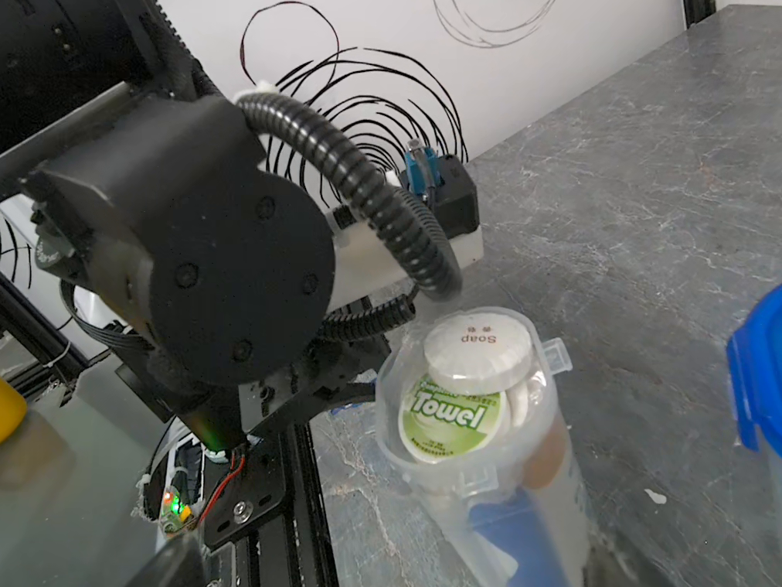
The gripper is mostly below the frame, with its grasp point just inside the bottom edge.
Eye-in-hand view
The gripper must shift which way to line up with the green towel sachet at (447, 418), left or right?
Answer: right
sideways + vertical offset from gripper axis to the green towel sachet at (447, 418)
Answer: right 0.018 m; down 0.055 m
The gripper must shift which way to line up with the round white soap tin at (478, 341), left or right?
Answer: right
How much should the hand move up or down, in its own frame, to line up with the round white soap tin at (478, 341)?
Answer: down 0.035 m
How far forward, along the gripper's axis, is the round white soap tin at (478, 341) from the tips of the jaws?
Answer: 0.115 m
